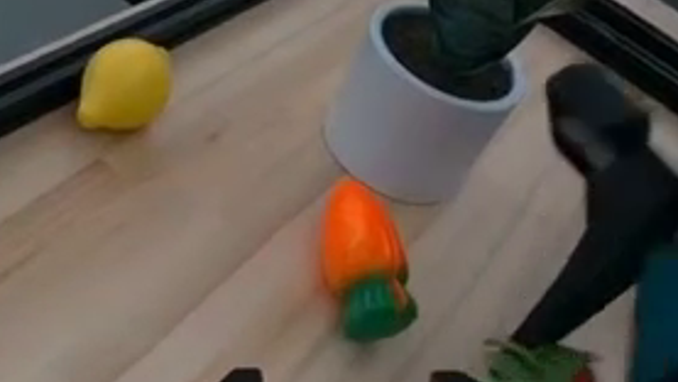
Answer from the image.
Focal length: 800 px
Ignore everything else; how wide is the yellow fruit (centimeters)? Reply in plain English.
Answer:
I'd put it at 4.5cm.
Please estimate how far the pot seen at (409, 133) lies from the yellow fruit seen at (128, 77). Report lengths in centimeters. Reply in plain English.
Answer:
About 15.1cm.
What depth would a depth sensor at the camera report for the yellow fruit (centimeters)? Reply in plain English.
Answer:
Its depth is about 40.3cm.
